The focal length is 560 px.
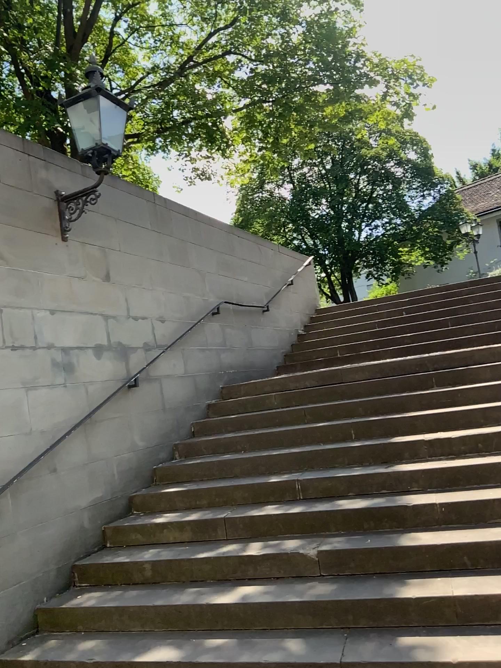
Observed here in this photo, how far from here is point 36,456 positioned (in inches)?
144

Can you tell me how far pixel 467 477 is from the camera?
3.65 metres

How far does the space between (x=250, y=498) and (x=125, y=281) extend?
7.24 ft

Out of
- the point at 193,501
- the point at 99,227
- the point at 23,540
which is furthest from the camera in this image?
the point at 99,227

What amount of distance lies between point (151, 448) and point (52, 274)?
1.69 metres

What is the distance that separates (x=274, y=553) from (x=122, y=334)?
7.49 ft

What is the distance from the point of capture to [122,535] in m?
3.88

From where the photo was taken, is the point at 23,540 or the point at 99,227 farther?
the point at 99,227

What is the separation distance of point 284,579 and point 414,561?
749 millimetres

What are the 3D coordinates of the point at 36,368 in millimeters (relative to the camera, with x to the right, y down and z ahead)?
(-1481, 247, 3834)

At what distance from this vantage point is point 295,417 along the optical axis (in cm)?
499

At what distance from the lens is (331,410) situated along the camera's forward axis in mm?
4945

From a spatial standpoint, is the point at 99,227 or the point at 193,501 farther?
the point at 99,227

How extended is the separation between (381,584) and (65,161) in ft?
12.5

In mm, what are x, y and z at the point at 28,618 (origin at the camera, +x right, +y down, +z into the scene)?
(-1345, 1729, 3359)

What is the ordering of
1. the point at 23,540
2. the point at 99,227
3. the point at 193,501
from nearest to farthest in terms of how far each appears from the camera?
the point at 23,540 → the point at 193,501 → the point at 99,227

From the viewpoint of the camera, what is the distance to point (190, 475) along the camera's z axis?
447cm

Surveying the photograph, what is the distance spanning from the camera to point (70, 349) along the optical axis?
416 cm

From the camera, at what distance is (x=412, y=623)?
9.15 feet

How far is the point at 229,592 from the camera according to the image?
3.20 meters

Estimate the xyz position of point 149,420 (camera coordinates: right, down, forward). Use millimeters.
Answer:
(-898, 769, 4863)

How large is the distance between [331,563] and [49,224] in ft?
10.3
